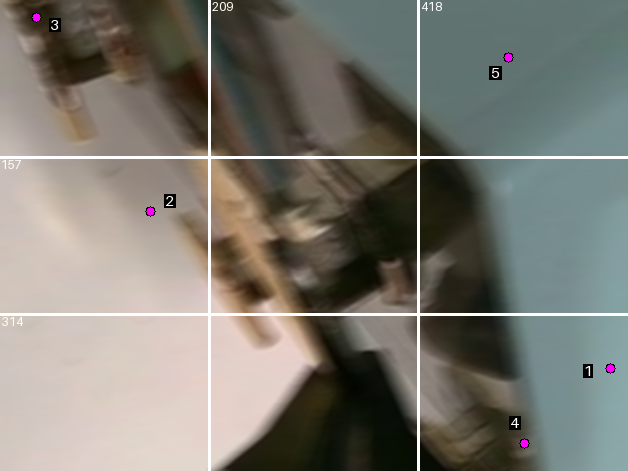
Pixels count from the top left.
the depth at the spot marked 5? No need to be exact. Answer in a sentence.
It's roughly 9 cm from the lens.
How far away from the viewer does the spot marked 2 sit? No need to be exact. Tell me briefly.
About 25 cm.
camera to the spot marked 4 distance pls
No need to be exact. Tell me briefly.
Roughly 12 cm.
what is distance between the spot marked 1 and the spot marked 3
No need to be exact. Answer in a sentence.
I get 10 cm.
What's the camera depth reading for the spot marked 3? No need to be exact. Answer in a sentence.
I'd estimate 15 cm.
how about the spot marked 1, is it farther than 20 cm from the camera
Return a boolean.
false
